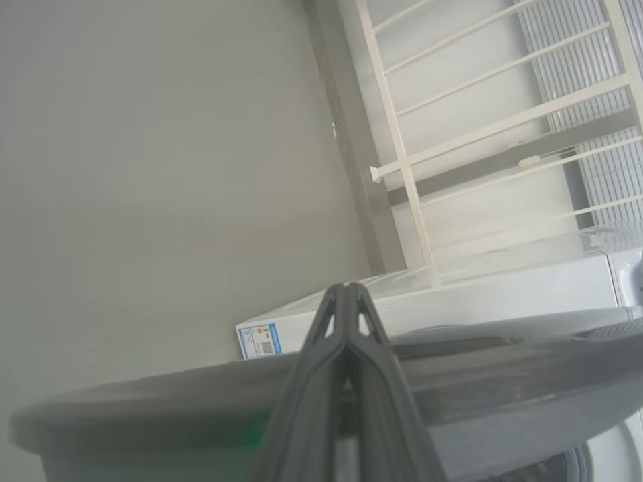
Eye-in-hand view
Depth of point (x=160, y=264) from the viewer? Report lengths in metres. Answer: 0.657 m.
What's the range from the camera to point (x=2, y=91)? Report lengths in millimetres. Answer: 527 mm.
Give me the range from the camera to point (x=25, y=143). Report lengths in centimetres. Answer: 53.5 cm.
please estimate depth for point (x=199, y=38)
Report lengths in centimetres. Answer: 94.1 cm.
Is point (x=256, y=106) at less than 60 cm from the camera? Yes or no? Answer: No.
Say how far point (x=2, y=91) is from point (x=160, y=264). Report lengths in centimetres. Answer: 35.0 cm.
